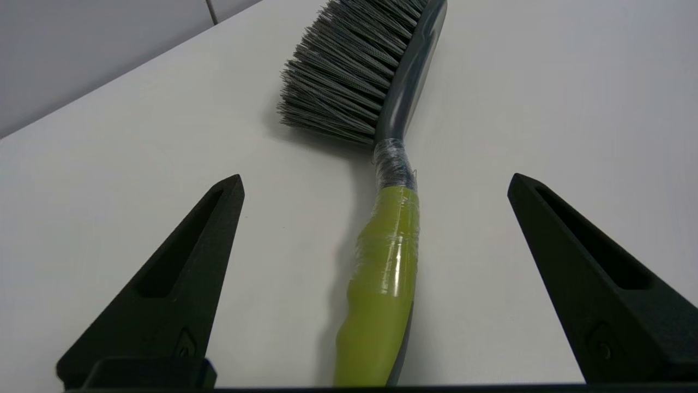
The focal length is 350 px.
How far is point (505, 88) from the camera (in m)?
0.26
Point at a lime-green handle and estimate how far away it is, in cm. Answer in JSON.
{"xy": [381, 284], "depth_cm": 14.4}
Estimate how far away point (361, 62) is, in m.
0.21
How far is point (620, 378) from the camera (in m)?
0.07
